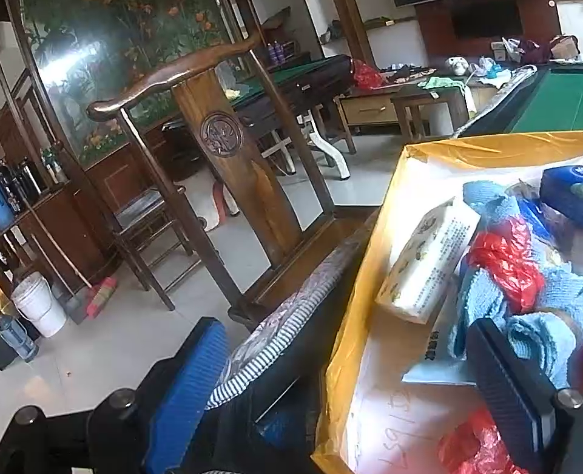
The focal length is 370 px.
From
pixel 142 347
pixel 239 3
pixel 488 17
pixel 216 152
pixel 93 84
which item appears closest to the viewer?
pixel 216 152

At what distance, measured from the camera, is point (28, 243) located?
7.155ft

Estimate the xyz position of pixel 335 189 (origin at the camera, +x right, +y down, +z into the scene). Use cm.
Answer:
(26.5, -28.5, 223.9)

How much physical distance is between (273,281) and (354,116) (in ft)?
7.51

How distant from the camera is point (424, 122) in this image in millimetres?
2004

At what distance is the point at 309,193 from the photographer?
229.8 cm

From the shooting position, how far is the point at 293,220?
2.934 feet

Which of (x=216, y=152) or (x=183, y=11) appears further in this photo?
(x=183, y=11)

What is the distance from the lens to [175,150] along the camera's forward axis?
2.13m

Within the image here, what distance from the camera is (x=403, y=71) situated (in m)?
2.65

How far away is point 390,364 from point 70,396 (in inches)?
78.11

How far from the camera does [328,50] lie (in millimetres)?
3033

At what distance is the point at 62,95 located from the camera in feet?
7.64

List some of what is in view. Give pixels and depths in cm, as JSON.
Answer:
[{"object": "wooden chair", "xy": [223, 152], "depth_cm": 78.0}]

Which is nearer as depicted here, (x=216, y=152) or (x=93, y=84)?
(x=216, y=152)

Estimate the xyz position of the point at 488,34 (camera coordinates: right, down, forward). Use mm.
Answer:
(1330, -1427, 2071)

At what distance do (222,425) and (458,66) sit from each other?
104.48 inches

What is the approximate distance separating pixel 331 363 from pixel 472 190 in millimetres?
165
